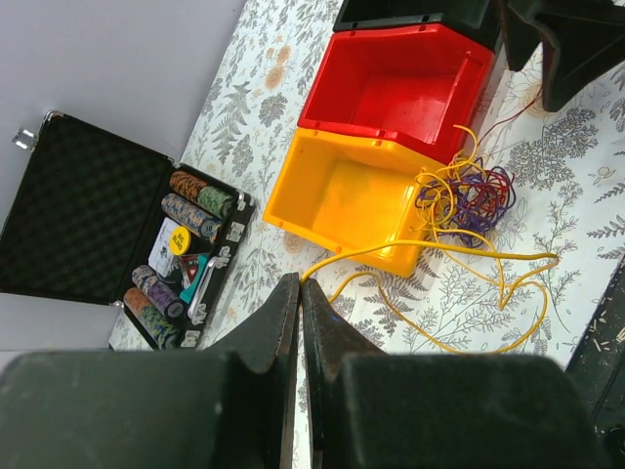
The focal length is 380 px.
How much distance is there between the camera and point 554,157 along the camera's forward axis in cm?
35.0

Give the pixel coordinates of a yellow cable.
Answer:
[439, 245]

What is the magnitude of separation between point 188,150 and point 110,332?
41.5 centimetres

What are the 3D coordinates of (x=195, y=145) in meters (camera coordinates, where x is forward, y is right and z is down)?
(0.743, -0.212, -0.181)

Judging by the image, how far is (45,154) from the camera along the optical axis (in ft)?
1.888

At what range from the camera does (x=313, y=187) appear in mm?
500

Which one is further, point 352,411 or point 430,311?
point 430,311

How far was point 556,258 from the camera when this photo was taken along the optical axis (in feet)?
1.091

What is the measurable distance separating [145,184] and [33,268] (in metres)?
0.225

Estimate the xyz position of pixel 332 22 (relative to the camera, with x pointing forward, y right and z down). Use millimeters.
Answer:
(573, 42, -324)

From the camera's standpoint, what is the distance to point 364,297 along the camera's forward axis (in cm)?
44.3

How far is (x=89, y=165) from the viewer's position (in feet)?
2.037

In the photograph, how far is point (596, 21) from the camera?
8.56 inches

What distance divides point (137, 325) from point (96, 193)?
0.236 m

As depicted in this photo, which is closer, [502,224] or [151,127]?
[502,224]

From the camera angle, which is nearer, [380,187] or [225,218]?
[380,187]

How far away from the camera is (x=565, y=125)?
349mm

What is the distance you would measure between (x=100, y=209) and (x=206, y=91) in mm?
306
